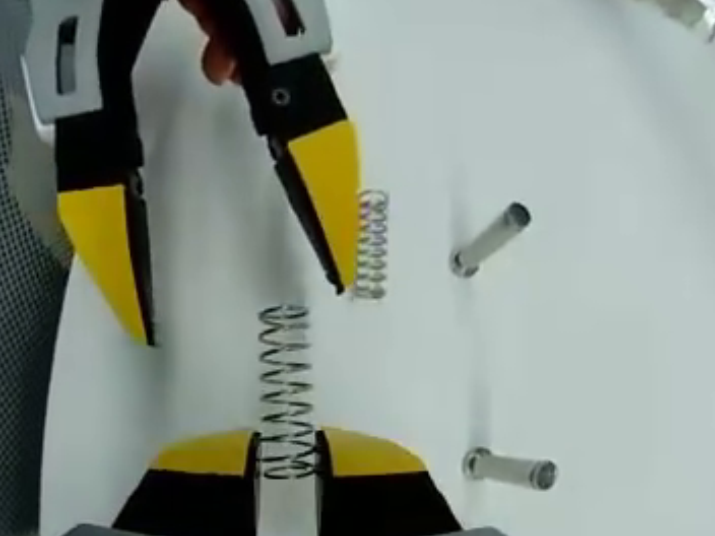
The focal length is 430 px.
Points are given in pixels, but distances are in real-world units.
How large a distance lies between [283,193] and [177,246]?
0.060 metres

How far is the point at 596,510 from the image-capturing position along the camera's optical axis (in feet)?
0.635

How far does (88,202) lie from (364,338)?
0.447 feet

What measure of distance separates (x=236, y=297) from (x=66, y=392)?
0.096m

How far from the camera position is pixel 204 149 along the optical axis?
8.51 inches

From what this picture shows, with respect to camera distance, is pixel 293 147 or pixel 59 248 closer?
pixel 293 147

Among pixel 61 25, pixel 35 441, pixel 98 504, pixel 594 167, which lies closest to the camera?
pixel 61 25

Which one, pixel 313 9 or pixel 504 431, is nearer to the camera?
pixel 313 9

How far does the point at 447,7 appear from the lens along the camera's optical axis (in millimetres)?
302

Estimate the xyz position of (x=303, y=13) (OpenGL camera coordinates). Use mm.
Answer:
(-13, 76, -112)

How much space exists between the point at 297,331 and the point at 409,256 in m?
0.068

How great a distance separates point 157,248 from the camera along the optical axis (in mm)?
194

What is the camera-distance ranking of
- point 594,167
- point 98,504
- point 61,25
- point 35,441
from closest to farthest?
point 61,25 → point 98,504 → point 35,441 → point 594,167

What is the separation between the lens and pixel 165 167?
0.684 feet

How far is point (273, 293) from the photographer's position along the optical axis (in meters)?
0.198

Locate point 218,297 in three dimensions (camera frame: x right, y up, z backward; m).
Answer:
(-0.064, -0.014, -0.192)

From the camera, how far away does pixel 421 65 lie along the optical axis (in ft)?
0.883

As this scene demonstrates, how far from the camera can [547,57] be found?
0.307 meters

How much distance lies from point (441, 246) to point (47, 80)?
0.192 metres

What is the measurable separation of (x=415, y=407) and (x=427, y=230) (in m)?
0.090

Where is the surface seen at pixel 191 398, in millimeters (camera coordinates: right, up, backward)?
(-71, -59, -175)

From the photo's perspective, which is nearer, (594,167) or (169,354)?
(169,354)

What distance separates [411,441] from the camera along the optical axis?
0.618 feet
